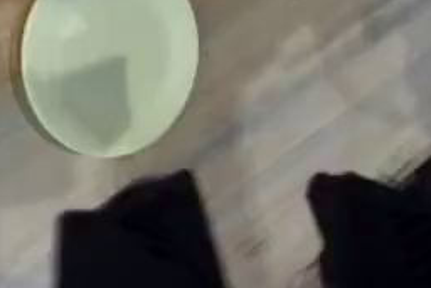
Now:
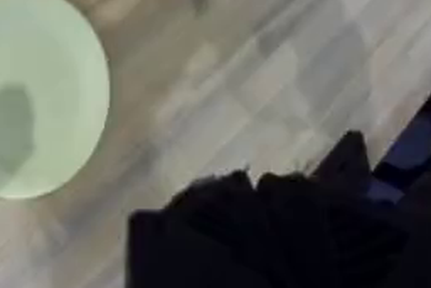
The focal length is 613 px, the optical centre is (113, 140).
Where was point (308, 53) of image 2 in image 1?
[421, 44]
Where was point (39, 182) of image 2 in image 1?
[119, 144]
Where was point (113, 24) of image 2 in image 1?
out of view
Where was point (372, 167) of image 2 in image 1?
out of view
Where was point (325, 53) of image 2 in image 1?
out of view
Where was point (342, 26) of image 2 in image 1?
out of view
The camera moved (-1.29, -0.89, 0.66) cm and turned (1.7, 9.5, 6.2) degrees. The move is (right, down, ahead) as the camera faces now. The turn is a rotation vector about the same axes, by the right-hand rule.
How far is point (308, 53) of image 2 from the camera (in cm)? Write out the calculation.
Same point in image 1: (421, 44)
Lens distortion: small
With the camera's turn undone = (421, 44) rotated by (-1.7, -9.5, -6.2) degrees = (291, 43)
Disparity in x = 291 - 308 = -17 px
Pixels from centre = 291 - 113 = 178 px
Depth = (focal length * move right - pixels from centre * move ahead) / disparity = (613 * (-1.29) - 178 * 0.66) / (-17) = (-790.77 - 117.48) / (-17) = -908.25 / (-17) = 53.4 cm
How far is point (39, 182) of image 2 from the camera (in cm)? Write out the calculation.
Same point in image 1: (119, 144)
Lens distortion: small
With the camera's turn undone = (119, 144) rotated by (-1.7, -9.5, -6.2) degrees = (18, 167)
Disparity in x = 18 - 39 = -21 px
Pixels from centre = 18 - 113 = -95 px
Depth = (focal length * move right - pixels from centre * move ahead) / disparity = (613 * (-1.29) - (-95) * 0.66) / (-21) = (-790.77 - (-62.7)) / (-21) = -728.07 / (-21) = 34.7 cm
